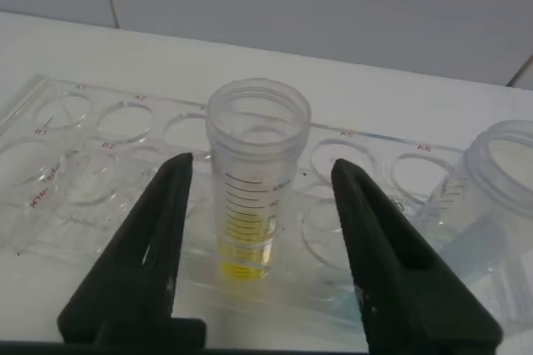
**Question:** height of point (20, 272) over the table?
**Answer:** 0mm

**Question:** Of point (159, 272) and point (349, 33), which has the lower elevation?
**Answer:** point (349, 33)

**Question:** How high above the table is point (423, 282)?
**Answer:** 106mm

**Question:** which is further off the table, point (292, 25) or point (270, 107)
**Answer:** point (270, 107)

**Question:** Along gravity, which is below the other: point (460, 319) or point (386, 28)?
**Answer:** point (386, 28)

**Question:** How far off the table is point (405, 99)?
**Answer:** 0mm

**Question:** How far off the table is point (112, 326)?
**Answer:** 109mm

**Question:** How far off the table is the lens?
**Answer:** 181mm

